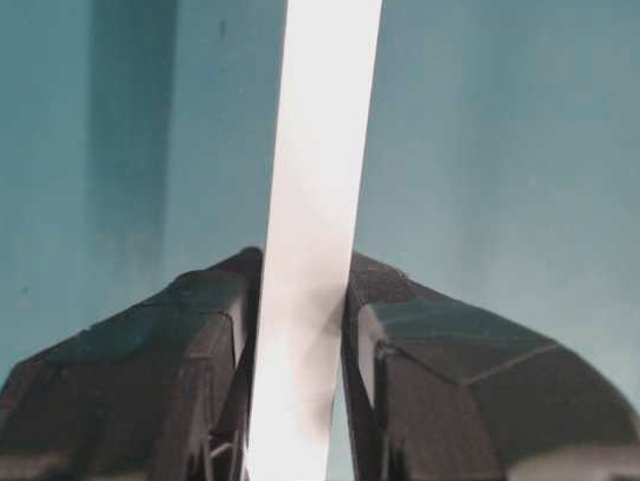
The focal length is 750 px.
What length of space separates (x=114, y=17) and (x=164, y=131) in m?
0.05

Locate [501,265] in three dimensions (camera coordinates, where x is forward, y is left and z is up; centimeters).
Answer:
(32.9, -7.9, -1.1)

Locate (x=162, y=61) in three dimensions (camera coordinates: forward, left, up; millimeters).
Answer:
(297, 63, 72)

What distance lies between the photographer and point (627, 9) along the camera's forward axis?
300 mm

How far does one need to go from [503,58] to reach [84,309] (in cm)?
20.6

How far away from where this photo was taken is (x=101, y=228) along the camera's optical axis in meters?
0.32

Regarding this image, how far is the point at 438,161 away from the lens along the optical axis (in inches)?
12.50

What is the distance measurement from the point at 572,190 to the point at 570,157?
0.01 meters

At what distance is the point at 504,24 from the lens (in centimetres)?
30.1

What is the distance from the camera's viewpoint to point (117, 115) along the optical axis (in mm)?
303

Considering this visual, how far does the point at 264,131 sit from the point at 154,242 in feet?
0.22

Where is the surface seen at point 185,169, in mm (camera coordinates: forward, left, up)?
(310, 56, 30)

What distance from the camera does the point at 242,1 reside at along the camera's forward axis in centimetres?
29.1

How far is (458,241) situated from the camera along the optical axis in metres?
0.33

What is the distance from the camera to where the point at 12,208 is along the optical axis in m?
0.31

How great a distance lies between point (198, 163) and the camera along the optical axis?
1.017 ft

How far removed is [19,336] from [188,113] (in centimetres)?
12.4

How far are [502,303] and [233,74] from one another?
0.502ft
